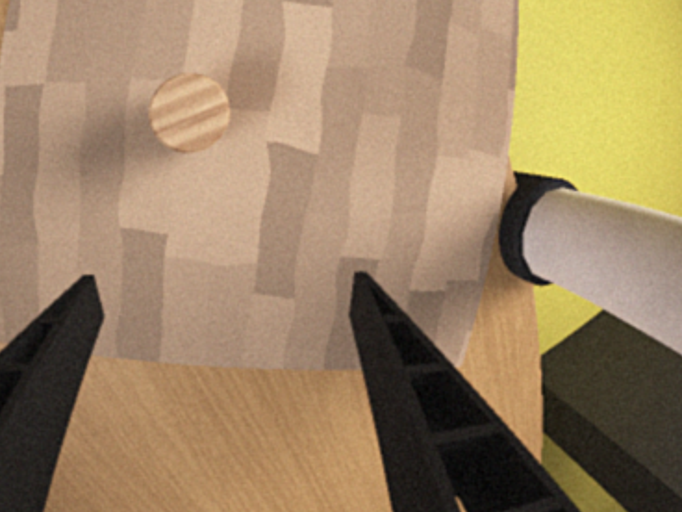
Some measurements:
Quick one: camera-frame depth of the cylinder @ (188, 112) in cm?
Roughly 18.2 cm.

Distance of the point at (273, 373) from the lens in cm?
It's about 30.6 cm away.

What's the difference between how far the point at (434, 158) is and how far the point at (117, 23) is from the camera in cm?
The point at (434, 158) is farther by 8.8 cm.

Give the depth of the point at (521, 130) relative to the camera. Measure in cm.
105.1 cm from the camera.

